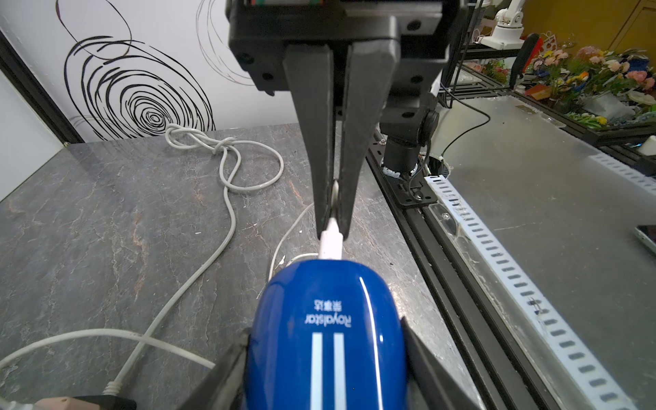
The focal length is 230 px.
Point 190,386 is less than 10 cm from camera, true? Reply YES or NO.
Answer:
NO
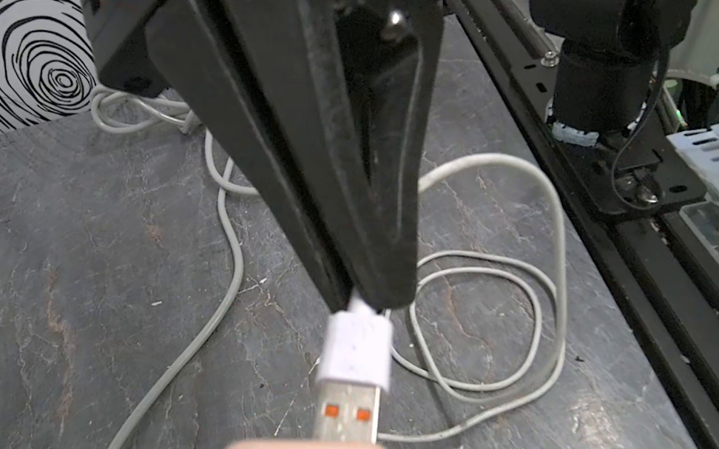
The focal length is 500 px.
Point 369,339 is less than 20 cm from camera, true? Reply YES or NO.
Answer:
YES
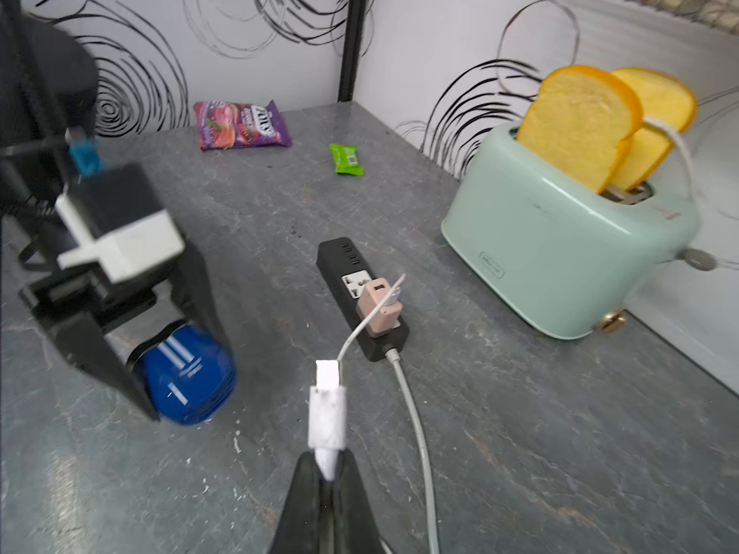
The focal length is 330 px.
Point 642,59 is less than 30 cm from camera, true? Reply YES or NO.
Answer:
NO
